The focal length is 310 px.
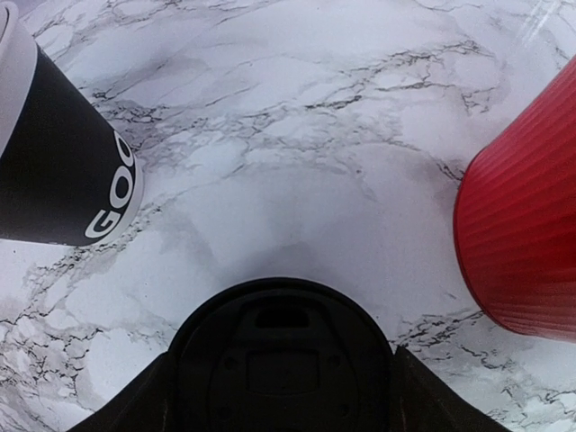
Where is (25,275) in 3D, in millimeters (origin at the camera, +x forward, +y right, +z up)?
(157, -172, -42)

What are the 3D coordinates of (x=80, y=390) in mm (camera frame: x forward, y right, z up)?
(135, -117, -103)

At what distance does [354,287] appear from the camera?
13.2 centimetres

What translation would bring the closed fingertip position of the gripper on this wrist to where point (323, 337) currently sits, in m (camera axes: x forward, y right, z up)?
(0.005, 0.013, 0.010)

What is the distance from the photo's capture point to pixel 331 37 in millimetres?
165

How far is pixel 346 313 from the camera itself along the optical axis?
4.13 inches

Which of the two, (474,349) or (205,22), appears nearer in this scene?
(474,349)

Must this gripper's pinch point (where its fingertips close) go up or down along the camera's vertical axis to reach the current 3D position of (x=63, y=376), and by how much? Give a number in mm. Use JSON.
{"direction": "down", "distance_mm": 47}

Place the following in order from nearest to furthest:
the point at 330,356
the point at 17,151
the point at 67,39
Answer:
the point at 17,151, the point at 330,356, the point at 67,39

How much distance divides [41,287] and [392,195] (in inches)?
8.34

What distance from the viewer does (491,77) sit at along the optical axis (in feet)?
0.479

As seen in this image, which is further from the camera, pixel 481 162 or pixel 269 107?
pixel 269 107

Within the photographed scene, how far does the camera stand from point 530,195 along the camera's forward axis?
0.243 ft

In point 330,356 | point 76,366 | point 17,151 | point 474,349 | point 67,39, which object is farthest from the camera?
point 67,39

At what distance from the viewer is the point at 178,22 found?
7.31 inches

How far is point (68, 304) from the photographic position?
5.83 inches

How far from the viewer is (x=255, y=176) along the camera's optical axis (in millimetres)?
150

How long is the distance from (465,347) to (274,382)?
0.093 meters

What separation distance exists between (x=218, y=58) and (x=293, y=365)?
0.557 ft

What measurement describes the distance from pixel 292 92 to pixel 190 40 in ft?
0.281

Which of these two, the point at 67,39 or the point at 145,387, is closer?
the point at 145,387

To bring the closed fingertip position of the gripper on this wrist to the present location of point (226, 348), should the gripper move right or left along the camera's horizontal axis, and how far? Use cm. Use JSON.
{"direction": "left", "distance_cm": 1.9}

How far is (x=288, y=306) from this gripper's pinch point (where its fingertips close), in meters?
0.023

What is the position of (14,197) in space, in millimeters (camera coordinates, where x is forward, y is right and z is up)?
(74, -86, 5)

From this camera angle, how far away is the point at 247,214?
0.146 metres

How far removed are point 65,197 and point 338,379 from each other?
117mm
